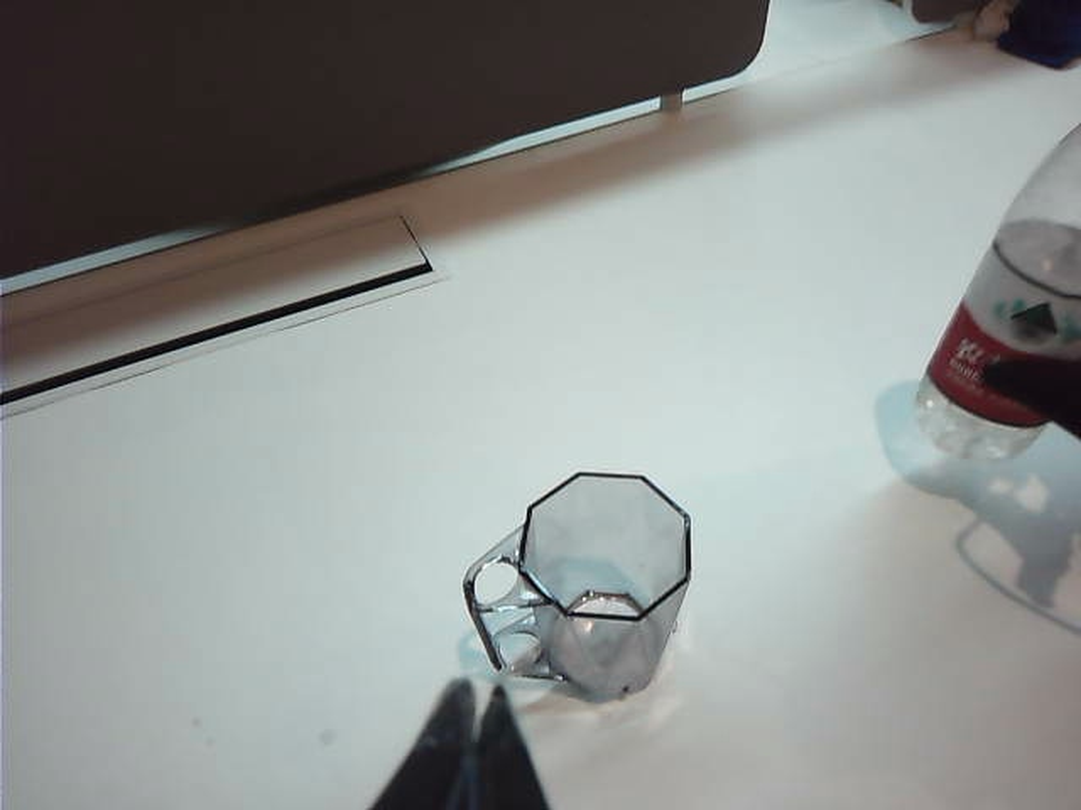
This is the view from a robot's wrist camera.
Seen from the camera, does reaching the mug from its left put the hand between the bottle at (1019,311) and the mug?
=> no
Camera's view: is leftward or rightward the way to push the bottle at (1019,311) so it ends up touching the mug?
=> leftward
